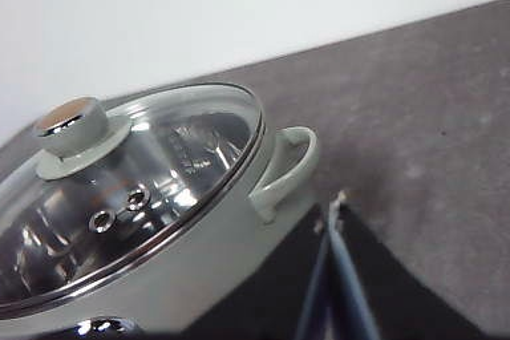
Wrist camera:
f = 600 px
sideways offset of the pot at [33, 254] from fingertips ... Left by 23.4 cm.
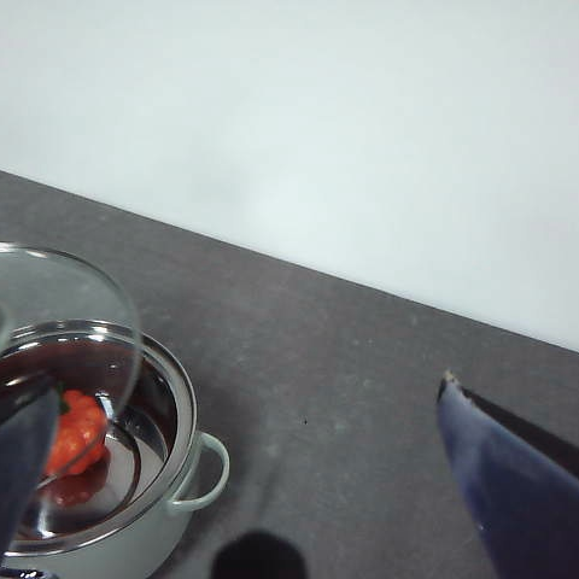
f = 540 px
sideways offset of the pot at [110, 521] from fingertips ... Left by 10.4 cm.
